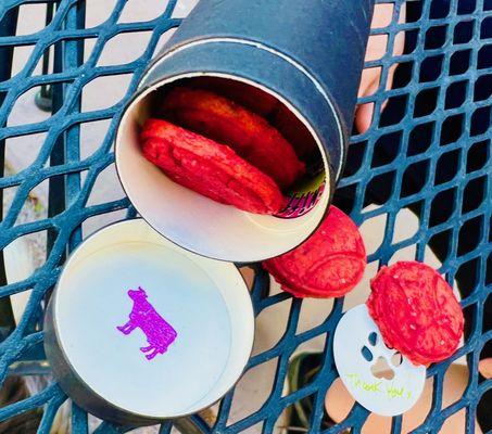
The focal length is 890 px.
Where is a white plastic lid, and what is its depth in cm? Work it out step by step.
Location: (152, 319)
Endpoints: (65, 267), (237, 378)
Size in the image = √((237 - 65)² + (378 - 267)²) = 205 px
Physical size ≈ 7.9 cm
Depth = focal length × physical size / size in the image = 890 × 7.9 / 205 = 34.3 cm
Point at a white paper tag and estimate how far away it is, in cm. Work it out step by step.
Location: (375, 367)
Endpoints: (340, 320), (406, 410)
Size in the image = √((406 - 340)² + (410 - 320)²) = 112 px
Physical size ≈ 4.9 cm
Depth = focal length × physical size / size in the image = 890 × 4.9 / 112 = 38.9 cm
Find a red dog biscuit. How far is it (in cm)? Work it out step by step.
Location: (209, 168)
Endpoints: (141, 132), (282, 206)
Size in the image = √((282 - 141)² + (206 - 132)²) = 159 px
Physical size ≈ 5.7 cm
Depth = focal length × physical size / size in the image = 890 × 5.7 / 159 = 31.9 cm
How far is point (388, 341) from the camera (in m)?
0.385
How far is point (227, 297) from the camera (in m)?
0.352
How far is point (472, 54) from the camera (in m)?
0.485
